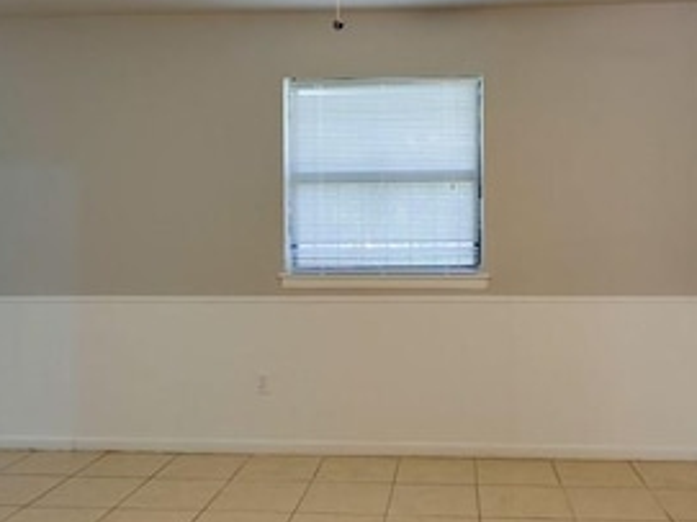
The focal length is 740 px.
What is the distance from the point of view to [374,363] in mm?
3993

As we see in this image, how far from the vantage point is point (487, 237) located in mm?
3885

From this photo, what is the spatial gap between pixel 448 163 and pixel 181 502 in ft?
6.90

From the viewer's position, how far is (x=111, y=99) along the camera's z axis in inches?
161

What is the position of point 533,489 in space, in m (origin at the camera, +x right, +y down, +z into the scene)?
(0.87, 1.05, 3.47)

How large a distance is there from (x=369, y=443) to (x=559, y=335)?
1.16 m

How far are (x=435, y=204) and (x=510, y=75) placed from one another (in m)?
0.78

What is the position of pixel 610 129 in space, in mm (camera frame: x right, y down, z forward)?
(1376, -688, 3750)

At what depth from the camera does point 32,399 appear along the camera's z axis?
13.9ft

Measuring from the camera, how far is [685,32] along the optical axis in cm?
364

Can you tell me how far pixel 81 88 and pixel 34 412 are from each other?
1.79 m

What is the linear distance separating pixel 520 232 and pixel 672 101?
103 cm

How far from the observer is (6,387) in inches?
168

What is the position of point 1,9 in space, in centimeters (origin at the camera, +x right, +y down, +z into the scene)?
(-181, -133, 396)

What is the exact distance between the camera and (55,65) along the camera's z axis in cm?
413

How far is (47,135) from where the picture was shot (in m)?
4.15

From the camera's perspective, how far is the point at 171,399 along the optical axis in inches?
164

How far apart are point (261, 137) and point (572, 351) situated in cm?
200
